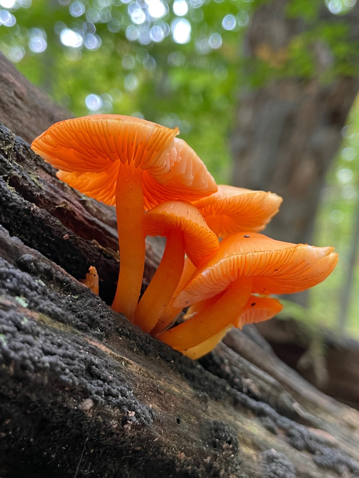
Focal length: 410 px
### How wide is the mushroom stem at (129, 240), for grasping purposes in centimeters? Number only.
0.6

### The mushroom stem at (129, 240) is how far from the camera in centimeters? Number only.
10.0

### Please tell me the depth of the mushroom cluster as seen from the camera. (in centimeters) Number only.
9.4

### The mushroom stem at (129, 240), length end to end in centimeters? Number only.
3.8

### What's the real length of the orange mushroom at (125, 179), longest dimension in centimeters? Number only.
4.9

